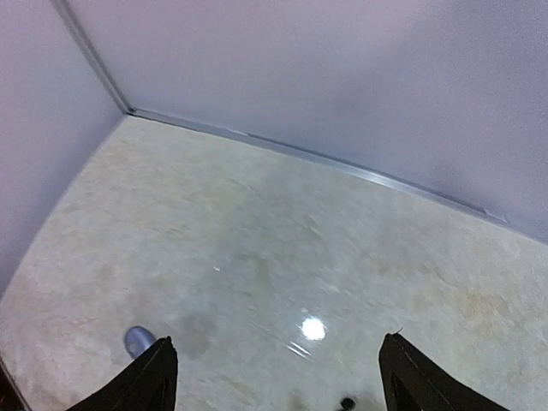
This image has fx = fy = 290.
**Which is closer to where the photo was taken from, pixel 101,25 or pixel 354,122?**
pixel 354,122

**Which is closer to where the photo was taken from, pixel 365,166 or pixel 143,314?**
pixel 143,314

**Compute the depth of pixel 271,91 in camera coordinates. In centimetres, please.**
approx. 43.8 centimeters

**Work out how far pixel 147,276 is from the camera's viewpoint. In centimetres, please.**
approx. 44.8 centimeters

**Depth reading at pixel 92,319 in centimetres?**
approx. 42.0 centimeters

